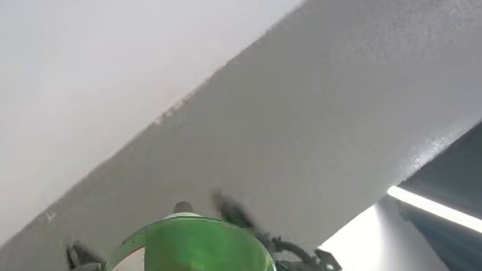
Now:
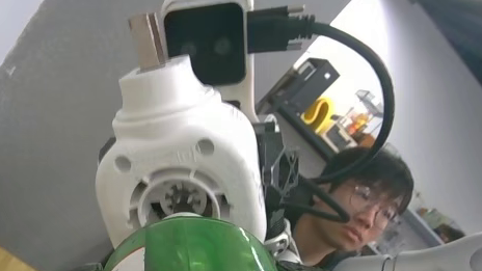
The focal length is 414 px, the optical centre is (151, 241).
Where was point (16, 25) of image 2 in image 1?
[68, 182]
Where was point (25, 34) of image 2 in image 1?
[73, 190]
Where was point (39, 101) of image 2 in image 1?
[69, 247]
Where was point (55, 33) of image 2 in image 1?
[100, 194]
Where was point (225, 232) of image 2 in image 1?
on the gripper
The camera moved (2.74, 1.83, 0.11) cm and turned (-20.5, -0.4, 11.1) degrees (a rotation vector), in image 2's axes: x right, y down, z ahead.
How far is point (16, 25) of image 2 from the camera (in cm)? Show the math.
Match in image 1: (68, 182)
Lens distortion: small
With the camera's turn undone = (68, 182) rotated by (20.5, 0.4, -11.1) degrees = (35, 37)
Shift in x = 35 - 16 = 19 px
Pixels from centre = 35 - 151 = -116 px
Depth = (focal length * move right - pixels from centre * move ahead) / shift = (414 * 2.74 - (-116) * 0.11) / 19 = (1134.36 - (-12.76)) / 19 = 1147.12 / 19 = 60.4 cm
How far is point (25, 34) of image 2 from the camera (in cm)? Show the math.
Match in image 1: (73, 190)
Lens distortion: small
With the camera's turn undone = (73, 190) rotated by (20.5, 0.4, -11.1) degrees = (43, 45)
Shift in x = 43 - 25 = 18 px
Pixels from centre = 43 - 151 = -108 px
Depth = (focal length * move right - pixels from centre * move ahead) / shift = (414 * 2.74 - (-108) * 0.11) / 18 = (1134.36 - (-11.88)) / 18 = 1146.24 / 18 = 63.7 cm
